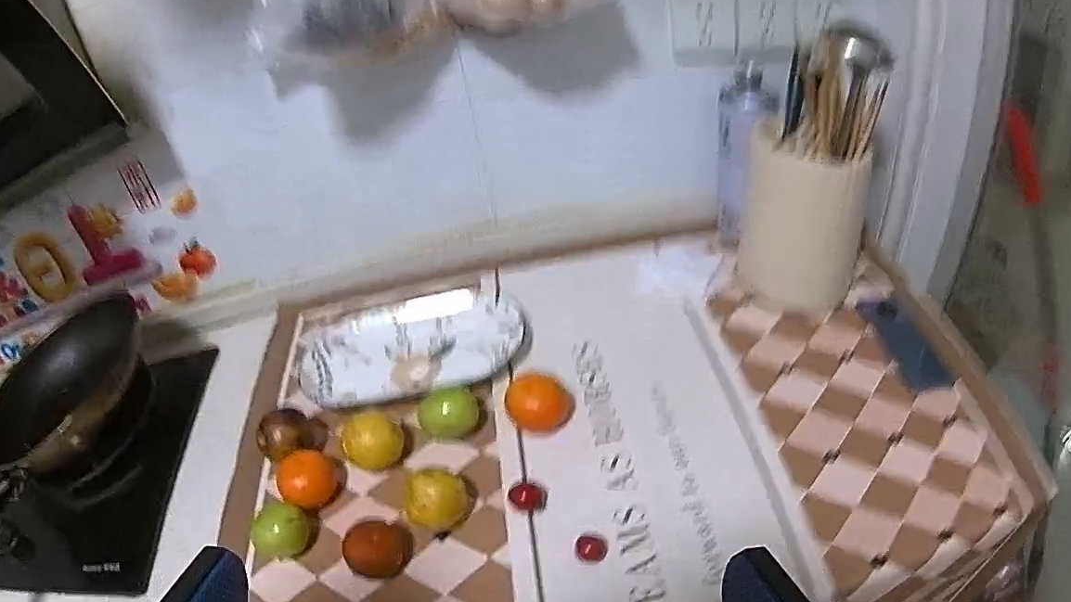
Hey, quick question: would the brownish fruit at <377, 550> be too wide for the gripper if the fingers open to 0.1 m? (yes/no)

No

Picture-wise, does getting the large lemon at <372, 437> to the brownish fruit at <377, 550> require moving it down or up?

Down

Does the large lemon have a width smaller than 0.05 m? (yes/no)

No

